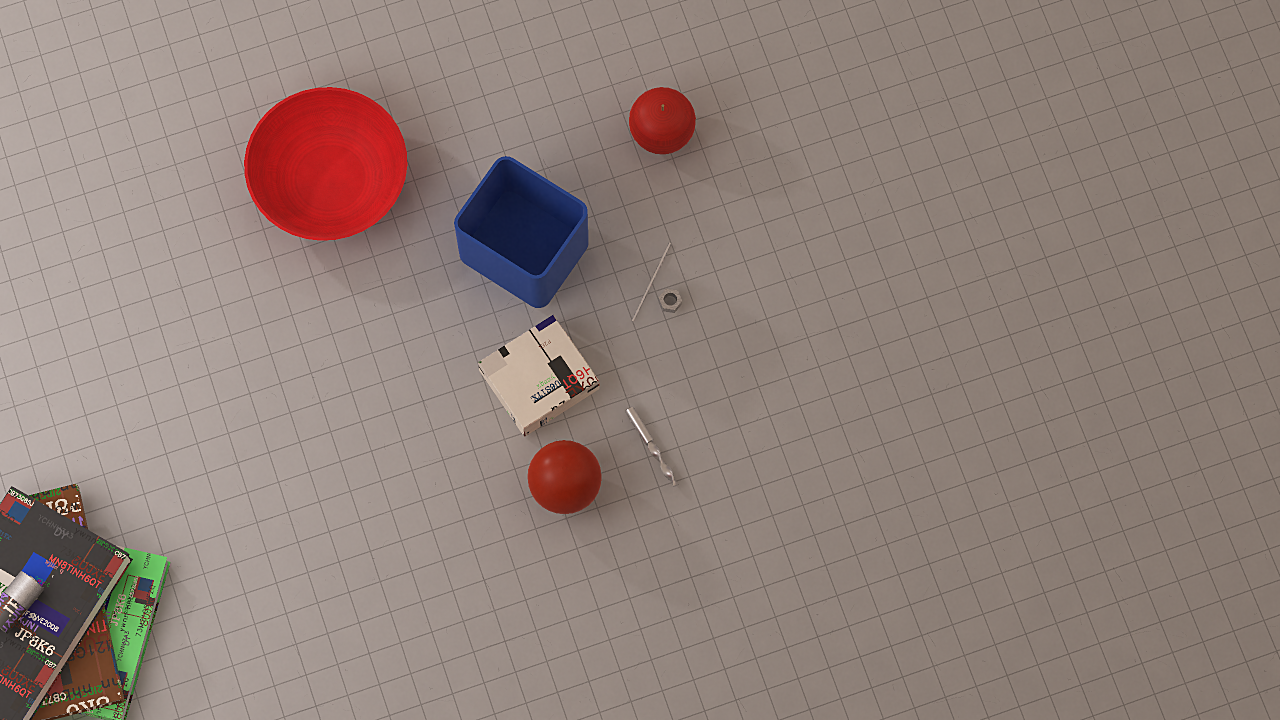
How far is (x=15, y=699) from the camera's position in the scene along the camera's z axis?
2.511 meters

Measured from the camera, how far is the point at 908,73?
2.746 meters

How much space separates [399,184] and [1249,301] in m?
0.796

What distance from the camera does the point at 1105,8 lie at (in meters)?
2.766

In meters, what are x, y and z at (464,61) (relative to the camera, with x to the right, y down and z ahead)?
(-0.167, -0.284, 2.746)

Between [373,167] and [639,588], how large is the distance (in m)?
0.472

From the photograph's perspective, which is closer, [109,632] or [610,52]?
[109,632]

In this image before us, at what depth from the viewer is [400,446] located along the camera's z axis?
2640mm

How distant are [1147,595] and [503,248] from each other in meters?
0.670

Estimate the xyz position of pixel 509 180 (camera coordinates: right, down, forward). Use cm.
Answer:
(-12.1, -16.6, 267.8)

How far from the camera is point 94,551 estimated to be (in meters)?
2.548

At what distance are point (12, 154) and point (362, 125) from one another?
1.086 ft

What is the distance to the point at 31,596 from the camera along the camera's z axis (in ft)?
8.253

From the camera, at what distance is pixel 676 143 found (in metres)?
2.682

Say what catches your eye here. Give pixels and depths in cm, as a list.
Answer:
- bin [522,231]: 269.5 cm
- bowl [325,163]: 271.2 cm

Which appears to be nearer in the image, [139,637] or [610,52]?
[139,637]

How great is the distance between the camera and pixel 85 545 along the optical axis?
2.549 m

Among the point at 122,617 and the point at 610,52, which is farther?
the point at 610,52
